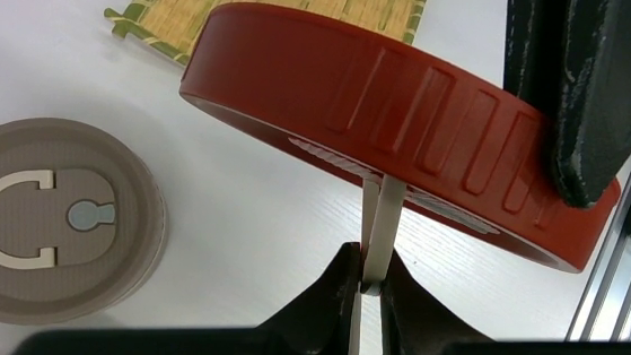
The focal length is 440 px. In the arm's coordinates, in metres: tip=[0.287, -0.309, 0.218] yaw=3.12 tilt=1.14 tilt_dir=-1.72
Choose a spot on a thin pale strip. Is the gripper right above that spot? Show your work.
Thin pale strip: at (385, 222)
Spot straight below the gripper: (368, 254)
Gap right in the picture ≈ -0.008 m (as if seen from straight overhead; perspective puts the point's pixel right of the landing spot)
Gap up in the picture ≈ 0.002 m
Picture right, in the arm's axes = (cos(yaw), sin(yaw)) = (cos(3.12), sin(3.12)) = (-1.000, 0.022)
Picture up, in the arm's axes = (-sin(yaw), cos(yaw)) = (-0.022, -1.000)
Move = gap right * picture right + gap up * picture up = -0.008 * (-1.000, 0.022) + 0.002 * (-0.022, -1.000) = (0.008, -0.002) m
Target = tip + move = (0.287, -0.309) + (0.008, -0.002) = (0.295, -0.311) m
Length of the move = sqrt(0.008^2 + (-0.002)^2) = 0.008 m
Lined up (within 0.02 m)? 0.008 < 0.02, so yes
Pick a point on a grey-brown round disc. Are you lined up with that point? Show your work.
Grey-brown round disc: at (67, 219)
Spot straight below the gripper: (368, 254)
Gap right in the picture ≈ -0.141 m
Gap up in the picture ≈ 0.029 m
Picture right, in the arm's axes = (cos(yaw), sin(yaw)) = (cos(3.12), sin(3.12)) = (-1.000, 0.022)
Picture up, in the arm's axes = (-sin(yaw), cos(yaw)) = (-0.022, -1.000)
Move = gap right * picture right + gap up * picture up = -0.141 * (-1.000, 0.022) + 0.029 * (-0.022, -1.000) = (0.140, -0.032) m
Target = tip + move = (0.287, -0.309) + (0.140, -0.032) = (0.427, -0.341) m
Length of the move = sqrt(0.140^2 + (-0.032)^2) = 0.144 m
Lined up (within 0.02 m)? 0.144 >= 0.02, so no
